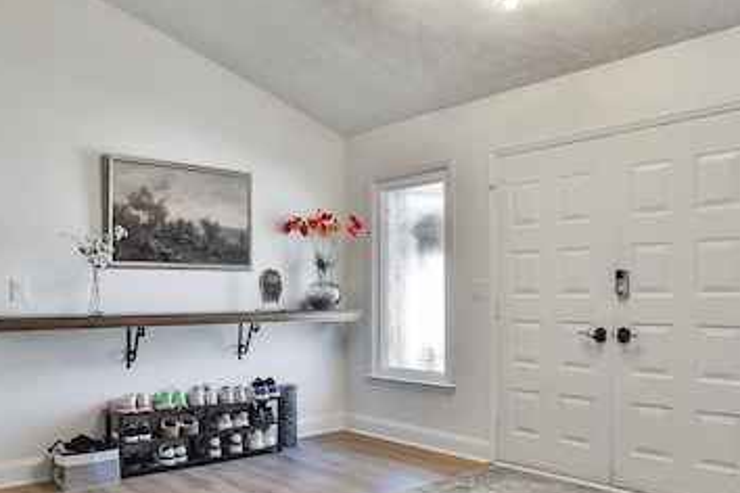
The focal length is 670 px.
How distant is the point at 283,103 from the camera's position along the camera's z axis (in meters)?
5.25

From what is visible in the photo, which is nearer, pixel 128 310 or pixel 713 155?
pixel 713 155

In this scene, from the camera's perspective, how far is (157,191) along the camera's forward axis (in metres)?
4.54

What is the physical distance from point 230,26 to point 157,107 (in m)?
0.74

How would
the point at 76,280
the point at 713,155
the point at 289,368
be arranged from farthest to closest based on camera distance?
the point at 289,368 > the point at 76,280 > the point at 713,155

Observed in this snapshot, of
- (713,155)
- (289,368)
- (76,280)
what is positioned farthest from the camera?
(289,368)

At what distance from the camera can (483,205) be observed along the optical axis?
448 cm

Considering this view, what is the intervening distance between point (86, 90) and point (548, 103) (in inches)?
113

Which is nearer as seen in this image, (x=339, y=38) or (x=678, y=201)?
(x=678, y=201)

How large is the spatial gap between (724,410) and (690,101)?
1606 mm

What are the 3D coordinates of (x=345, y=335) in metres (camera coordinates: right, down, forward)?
(-0.20, 0.75, 5.48)

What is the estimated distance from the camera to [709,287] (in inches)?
133

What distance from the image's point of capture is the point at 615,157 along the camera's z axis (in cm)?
379

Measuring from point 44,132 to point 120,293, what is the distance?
41.9 inches

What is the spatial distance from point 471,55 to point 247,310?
237 cm

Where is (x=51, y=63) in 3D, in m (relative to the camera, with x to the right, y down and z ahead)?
(-1.92, -1.09, 4.20)

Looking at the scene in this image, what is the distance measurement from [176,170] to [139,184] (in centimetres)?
29

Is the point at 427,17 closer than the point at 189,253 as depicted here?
Yes

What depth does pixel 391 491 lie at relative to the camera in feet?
12.1

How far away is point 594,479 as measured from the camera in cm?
376

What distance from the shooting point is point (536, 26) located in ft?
12.3

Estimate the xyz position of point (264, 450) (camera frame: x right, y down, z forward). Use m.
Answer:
(-0.75, 1.46, 4.65)

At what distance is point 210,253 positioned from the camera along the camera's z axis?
477cm
